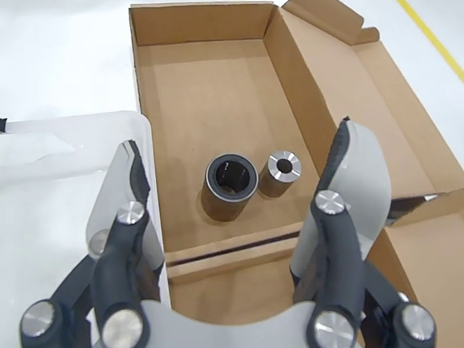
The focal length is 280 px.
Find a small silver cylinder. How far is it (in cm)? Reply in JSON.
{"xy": [280, 170], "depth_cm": 32.3}
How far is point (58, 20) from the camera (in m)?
0.422
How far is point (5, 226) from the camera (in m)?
0.279
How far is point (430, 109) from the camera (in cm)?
138.1
